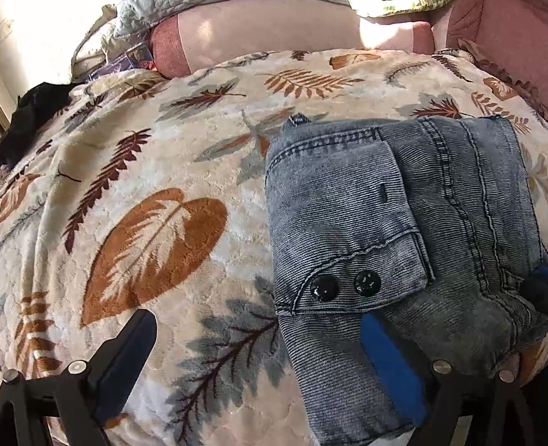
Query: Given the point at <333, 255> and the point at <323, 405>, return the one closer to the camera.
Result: point at <323, 405>
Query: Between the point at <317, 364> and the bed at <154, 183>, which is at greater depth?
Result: bed at <154, 183>
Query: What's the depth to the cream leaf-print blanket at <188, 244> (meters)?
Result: 0.200
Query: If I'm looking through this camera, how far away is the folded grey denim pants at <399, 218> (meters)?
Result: 0.133
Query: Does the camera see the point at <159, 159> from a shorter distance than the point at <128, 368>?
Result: no
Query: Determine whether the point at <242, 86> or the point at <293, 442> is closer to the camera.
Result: point at <293, 442>
